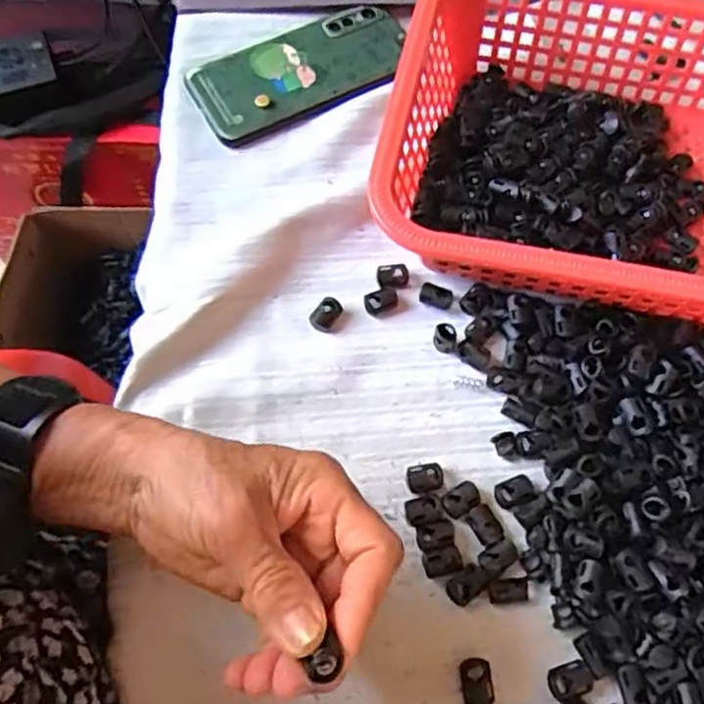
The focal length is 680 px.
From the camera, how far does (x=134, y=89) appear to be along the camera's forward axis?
0.697 meters

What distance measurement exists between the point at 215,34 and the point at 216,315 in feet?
0.741

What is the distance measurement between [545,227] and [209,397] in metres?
0.213

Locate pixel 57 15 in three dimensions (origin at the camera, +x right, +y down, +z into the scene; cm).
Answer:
(-33.4, -38.5, 76.0)

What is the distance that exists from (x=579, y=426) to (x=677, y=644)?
4.33 inches

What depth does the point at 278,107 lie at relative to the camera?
1.489 ft

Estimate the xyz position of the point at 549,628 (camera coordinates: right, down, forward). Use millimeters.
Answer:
(98, 134, 347)

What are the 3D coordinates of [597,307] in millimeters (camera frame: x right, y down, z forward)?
(147, -27, 397)

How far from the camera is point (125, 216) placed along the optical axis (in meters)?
0.820

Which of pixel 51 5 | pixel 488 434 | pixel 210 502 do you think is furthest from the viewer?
pixel 51 5

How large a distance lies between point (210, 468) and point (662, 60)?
0.385 metres

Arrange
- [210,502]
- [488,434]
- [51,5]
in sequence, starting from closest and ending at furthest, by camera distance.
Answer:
[210,502] < [488,434] < [51,5]

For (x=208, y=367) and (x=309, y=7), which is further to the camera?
(x=309, y=7)

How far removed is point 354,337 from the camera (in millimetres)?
408

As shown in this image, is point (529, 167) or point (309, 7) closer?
point (529, 167)

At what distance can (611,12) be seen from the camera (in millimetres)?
407

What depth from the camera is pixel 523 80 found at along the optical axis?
458 mm

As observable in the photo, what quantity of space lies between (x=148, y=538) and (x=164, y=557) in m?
0.010

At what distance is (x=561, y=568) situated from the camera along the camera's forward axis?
35.5cm

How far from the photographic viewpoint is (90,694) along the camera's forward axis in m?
0.307

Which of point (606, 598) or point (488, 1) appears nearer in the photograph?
point (606, 598)

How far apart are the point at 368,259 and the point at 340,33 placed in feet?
0.592

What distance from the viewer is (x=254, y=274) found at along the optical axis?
0.405 meters
